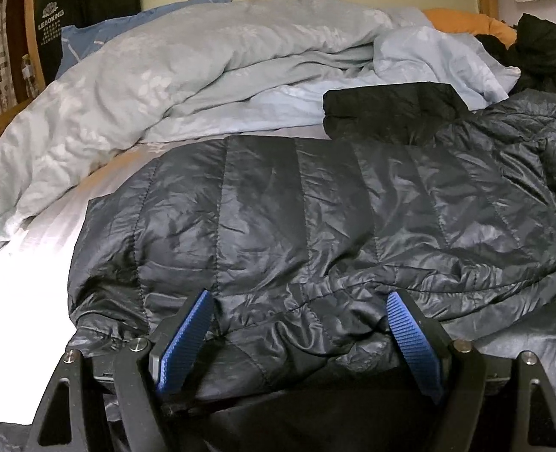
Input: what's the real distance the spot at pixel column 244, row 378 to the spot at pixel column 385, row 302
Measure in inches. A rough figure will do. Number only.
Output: 3
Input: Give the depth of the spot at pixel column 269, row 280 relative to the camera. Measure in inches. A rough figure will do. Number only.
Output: 5
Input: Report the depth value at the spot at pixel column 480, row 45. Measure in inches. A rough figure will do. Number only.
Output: 20
